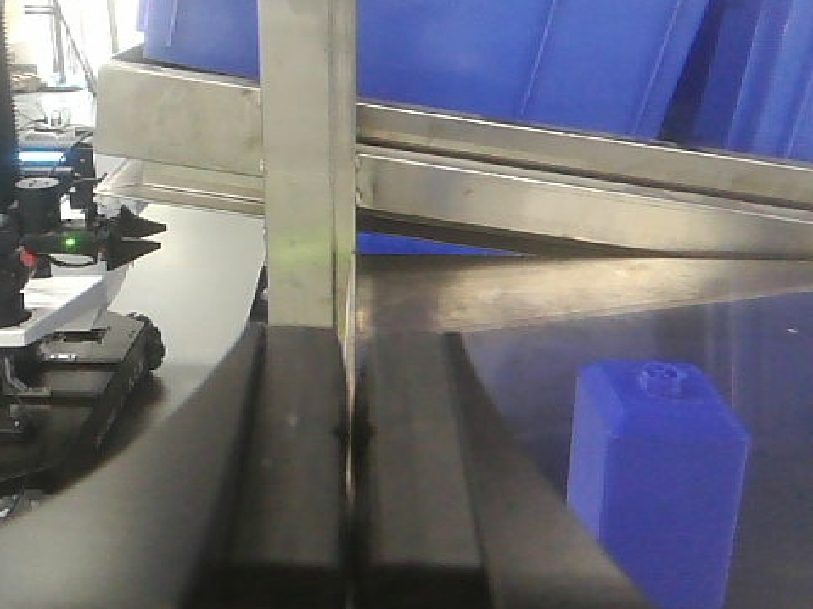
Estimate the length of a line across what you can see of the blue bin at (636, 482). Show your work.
Physical size: about 5.7 cm
Edges: (569, 474), (741, 495)
Apparent size = sqrt((741 - 569)^2 + (495 - 474)^2) = 173 px
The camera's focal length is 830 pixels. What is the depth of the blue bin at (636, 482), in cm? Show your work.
Depth = focal length * physical size / apparent size = 830 * 5.7 / 173 = 27.3 cm
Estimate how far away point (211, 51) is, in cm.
64.0
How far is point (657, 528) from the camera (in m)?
0.276
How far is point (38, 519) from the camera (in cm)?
6.9
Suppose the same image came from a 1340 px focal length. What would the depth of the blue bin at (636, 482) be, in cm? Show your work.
Depth = focal length * physical size / apparent size = 1340 * 5.7 / 173 = 44.2 cm
